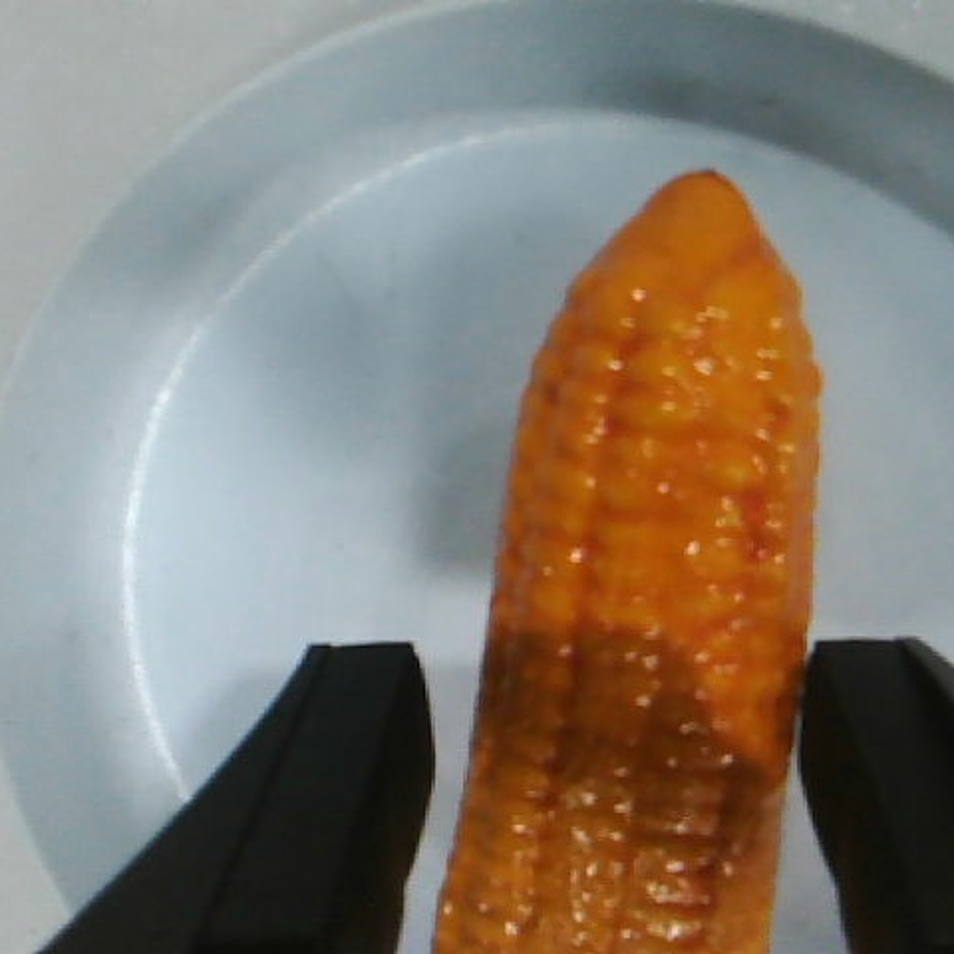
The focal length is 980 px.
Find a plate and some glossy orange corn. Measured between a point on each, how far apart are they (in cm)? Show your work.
Plate: pixel (247, 462), depth ≈ 15.1 cm
Glossy orange corn: pixel (619, 829), depth ≈ 10.4 cm
Difference in the image plane ≈ 6.8 cm
Depth difference = 15.1 − 10.4 = 4.7 cm
Distance = √(difference in the image plane² + depth difference²) = √(6.8² + 4.7²) = 8.3 cm
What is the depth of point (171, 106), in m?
0.144
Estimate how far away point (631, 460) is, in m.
0.104
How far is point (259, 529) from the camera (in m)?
0.153
